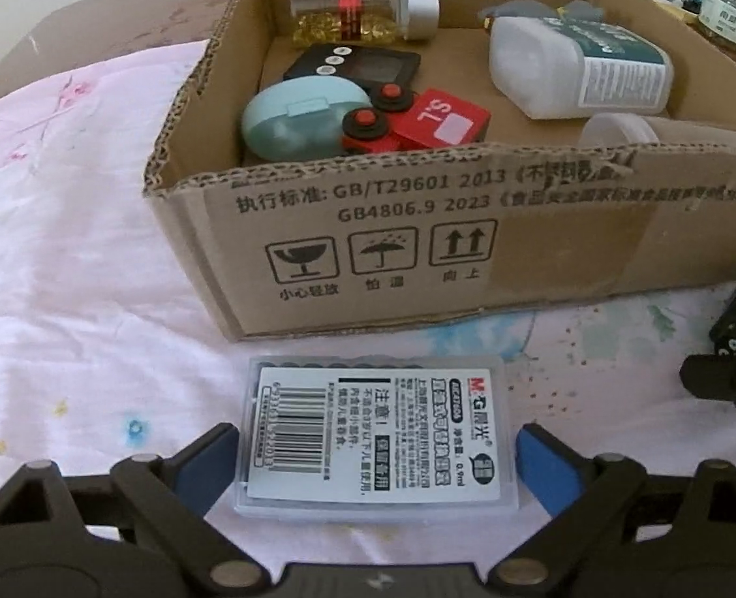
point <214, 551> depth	0.063 m
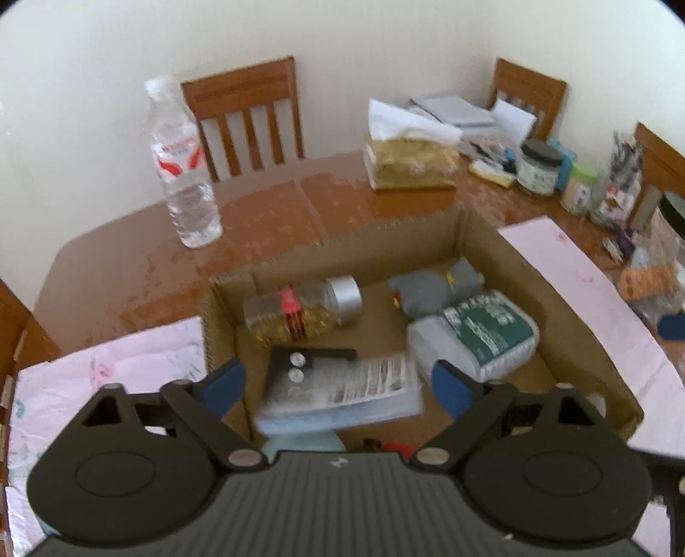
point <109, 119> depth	0.758 m
